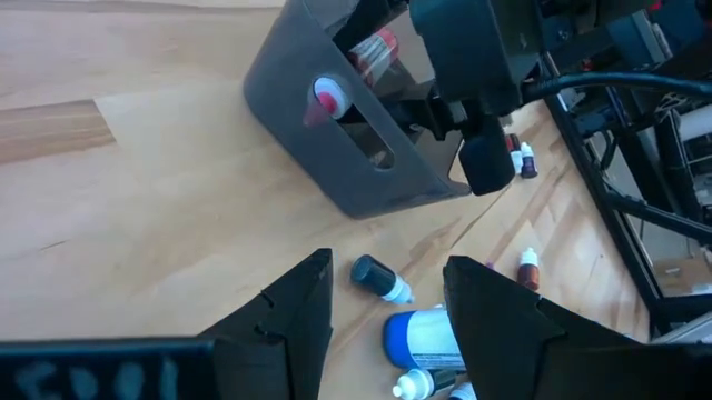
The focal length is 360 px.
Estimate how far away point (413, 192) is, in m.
0.195
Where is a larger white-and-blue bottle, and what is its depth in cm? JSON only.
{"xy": [428, 340], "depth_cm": 20.4}
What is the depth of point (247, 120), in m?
0.217
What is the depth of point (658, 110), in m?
0.565
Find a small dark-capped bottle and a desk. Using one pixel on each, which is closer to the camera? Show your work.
Small dark-capped bottle: pixel (378, 277), depth ≈ 22.4 cm
Desk: pixel (132, 200), depth ≈ 16.2 cm
Depths: 16.2 < 22.4
Answer: desk
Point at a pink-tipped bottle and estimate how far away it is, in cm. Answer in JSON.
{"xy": [326, 99], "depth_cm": 17.8}
